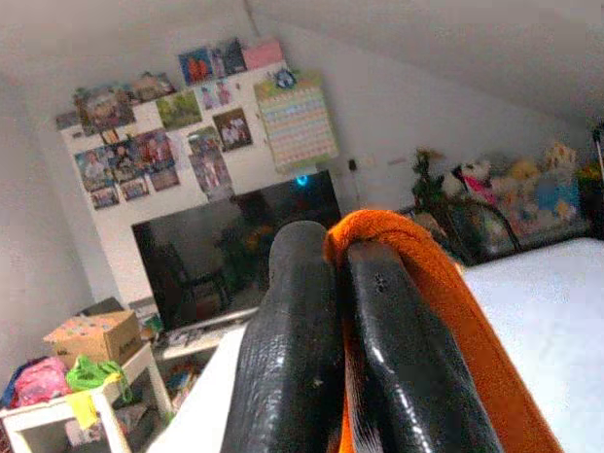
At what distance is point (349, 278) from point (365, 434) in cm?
2.7

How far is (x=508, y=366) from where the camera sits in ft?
0.291

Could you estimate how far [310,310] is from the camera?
0.065m

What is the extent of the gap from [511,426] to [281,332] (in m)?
0.064

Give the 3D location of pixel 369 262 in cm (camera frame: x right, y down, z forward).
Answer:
(1.3, 0.7, 7.8)

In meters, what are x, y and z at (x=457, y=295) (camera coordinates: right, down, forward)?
(0.035, 0.015, 0.089)

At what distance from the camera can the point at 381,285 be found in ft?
0.235

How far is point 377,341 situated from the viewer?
0.062m

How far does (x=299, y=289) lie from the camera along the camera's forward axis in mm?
69

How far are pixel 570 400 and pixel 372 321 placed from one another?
0.409m

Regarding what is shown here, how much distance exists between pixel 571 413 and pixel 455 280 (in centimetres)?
36.4

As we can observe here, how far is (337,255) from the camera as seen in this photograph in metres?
0.086

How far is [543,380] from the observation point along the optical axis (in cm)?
40.2

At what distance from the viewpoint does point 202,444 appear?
463mm

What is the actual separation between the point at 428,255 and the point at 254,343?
0.046 m

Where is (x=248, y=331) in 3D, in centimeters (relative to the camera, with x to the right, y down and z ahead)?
(-0.9, 1.8, 6.7)

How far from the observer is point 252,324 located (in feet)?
0.222
